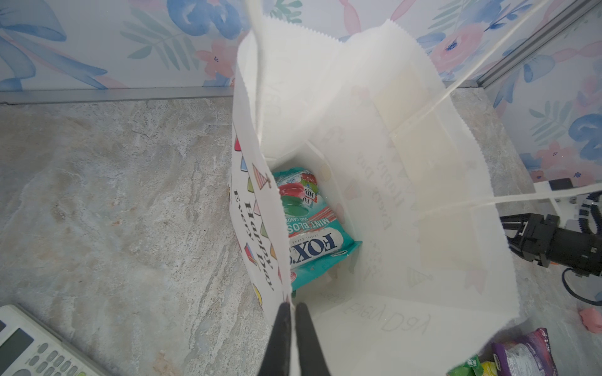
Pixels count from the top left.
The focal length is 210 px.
Compute the depth difference, the spot at (187, 100) minus the spot at (394, 40). Give it in inches. roughly 9.3 in
In terms of depth, which comes first from the camera: the spot at (422, 139) or the spot at (297, 186)? the spot at (422, 139)
Where along the depth axis is the teal packet at (309, 224), counting from the camera? Give it in inches. roughly 10.9 in
Depth estimate for the spot at (223, 269), please. Give it in inches. roughly 12.7 in
